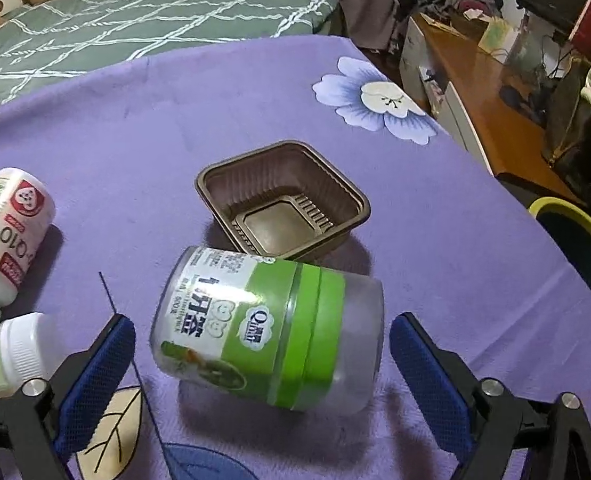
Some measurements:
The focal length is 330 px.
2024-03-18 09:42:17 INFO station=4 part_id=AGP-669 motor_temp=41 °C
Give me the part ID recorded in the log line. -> The part ID is AGP-669.
The purple flowered tablecloth seen at <448, 263> or the surface at <327, 332>: which one is farther away from the camera? Use a full sentence. -> Comparing how far the purple flowered tablecloth seen at <448, 263> and the surface at <327, 332> are from the camera, the farther is the purple flowered tablecloth seen at <448, 263>.
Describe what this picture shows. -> A gripper with two blue-padded fingers is positioned around a clear container with a green and white label, above a purple cloth with other small items nearby.
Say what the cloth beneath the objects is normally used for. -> Covering and protecting a table
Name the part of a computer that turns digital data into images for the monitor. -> The graphics card (GPU)
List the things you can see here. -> There is a green-and-white labelled container, an empty brown plastic tray, a red-and-white bottle, a white-capped bottle, a purple flowered cloth, a wooden desk and two gripper fingers.
